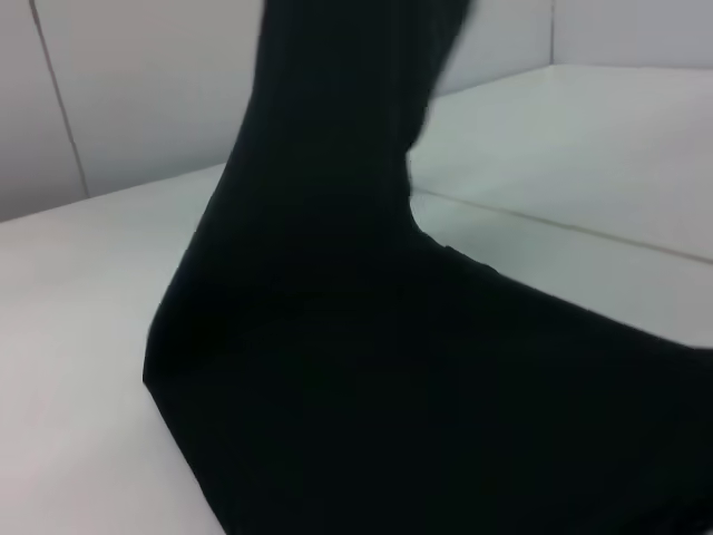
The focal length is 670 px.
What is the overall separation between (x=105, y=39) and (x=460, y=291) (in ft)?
1.810

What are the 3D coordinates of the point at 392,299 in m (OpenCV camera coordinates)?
(0.019, 0.019, 0.431)

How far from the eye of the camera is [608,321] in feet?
1.242

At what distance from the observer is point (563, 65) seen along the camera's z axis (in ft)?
3.855

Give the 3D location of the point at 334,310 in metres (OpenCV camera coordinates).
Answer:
(-0.018, 0.026, 0.427)

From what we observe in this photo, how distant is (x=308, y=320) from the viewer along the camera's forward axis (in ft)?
1.377

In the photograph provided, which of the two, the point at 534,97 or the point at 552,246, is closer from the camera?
the point at 552,246

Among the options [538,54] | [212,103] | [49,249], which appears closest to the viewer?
[49,249]

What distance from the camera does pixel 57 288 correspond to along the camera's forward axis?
1.726 feet

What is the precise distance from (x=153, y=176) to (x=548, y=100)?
0.538 metres

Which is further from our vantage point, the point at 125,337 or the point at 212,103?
the point at 212,103

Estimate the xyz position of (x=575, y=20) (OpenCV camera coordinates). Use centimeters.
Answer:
(34.8, -40.8, 111.8)

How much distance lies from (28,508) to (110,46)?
604 mm

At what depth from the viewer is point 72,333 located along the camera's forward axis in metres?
0.448

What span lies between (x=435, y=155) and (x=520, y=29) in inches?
18.90

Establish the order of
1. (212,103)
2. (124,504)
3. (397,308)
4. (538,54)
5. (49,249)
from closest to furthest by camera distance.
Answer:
(124,504), (397,308), (49,249), (212,103), (538,54)

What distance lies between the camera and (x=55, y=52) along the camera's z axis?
0.735 m

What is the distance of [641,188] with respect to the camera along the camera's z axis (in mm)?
575

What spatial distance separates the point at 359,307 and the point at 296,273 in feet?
0.149

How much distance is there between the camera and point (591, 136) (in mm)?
748

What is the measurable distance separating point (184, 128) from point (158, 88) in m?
0.056

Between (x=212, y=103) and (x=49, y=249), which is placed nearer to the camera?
(x=49, y=249)

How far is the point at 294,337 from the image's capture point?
0.404m
